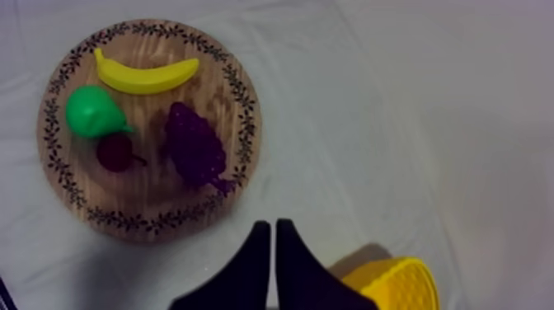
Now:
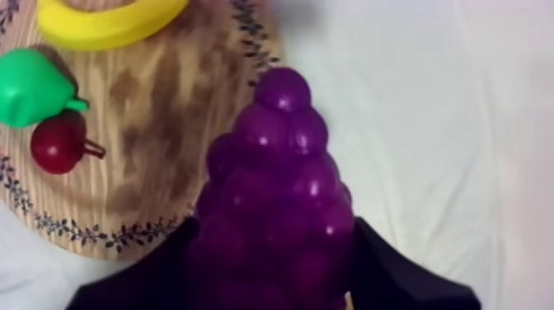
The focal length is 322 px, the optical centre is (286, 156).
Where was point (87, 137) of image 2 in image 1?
[133, 152]
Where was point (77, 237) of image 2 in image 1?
[122, 225]
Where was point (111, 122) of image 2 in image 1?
[151, 142]
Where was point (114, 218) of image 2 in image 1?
[152, 208]
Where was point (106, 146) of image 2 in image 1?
[147, 158]
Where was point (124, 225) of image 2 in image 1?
[160, 213]
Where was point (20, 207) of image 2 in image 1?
[74, 203]
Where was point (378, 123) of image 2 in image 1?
[321, 139]
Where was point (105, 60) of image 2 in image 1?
[145, 103]
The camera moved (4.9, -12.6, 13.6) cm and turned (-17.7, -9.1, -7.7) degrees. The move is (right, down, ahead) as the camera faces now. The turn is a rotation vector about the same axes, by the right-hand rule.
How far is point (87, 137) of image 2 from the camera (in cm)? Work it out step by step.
In image 1: (133, 152)
Lens distortion: too large to triangulate
Estimated depth ≈ 23.9 cm
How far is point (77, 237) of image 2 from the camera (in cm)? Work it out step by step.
In image 1: (122, 225)
Lens distortion: too large to triangulate
Estimated depth ≈ 24.0 cm
